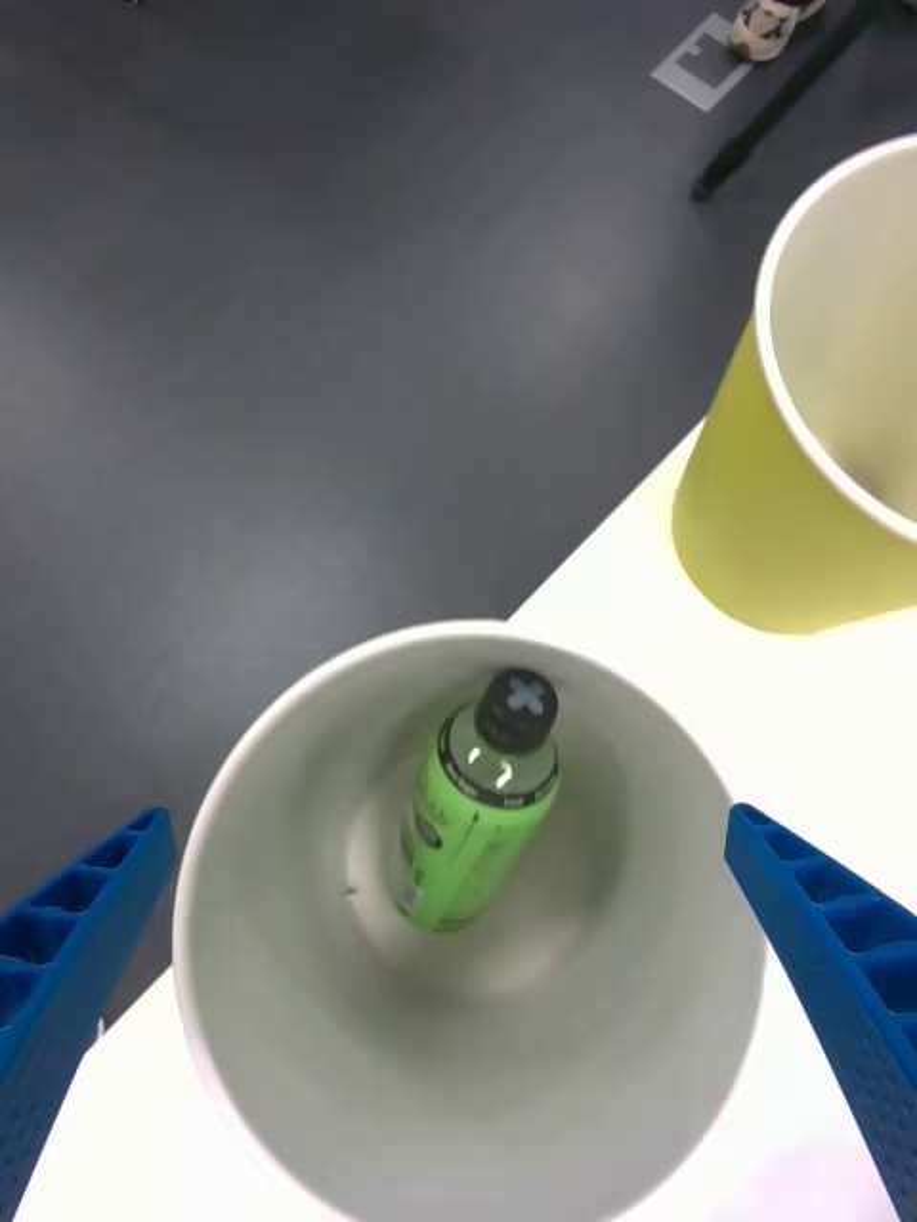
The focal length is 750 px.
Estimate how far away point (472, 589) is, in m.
1.308
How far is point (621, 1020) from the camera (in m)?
0.334
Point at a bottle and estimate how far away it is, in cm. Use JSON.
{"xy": [486, 783], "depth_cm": 31.8}
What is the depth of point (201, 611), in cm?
129.5
